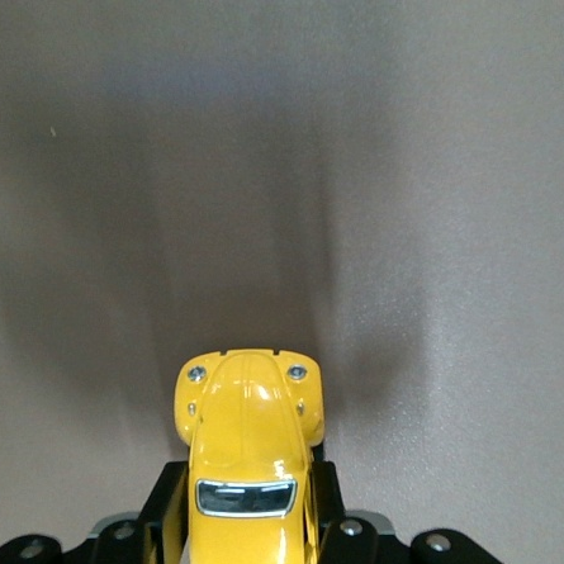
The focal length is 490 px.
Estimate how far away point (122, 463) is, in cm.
17.8
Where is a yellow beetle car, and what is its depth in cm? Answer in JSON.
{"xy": [250, 418], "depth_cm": 13.9}
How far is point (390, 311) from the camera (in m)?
0.160
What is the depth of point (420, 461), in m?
0.170
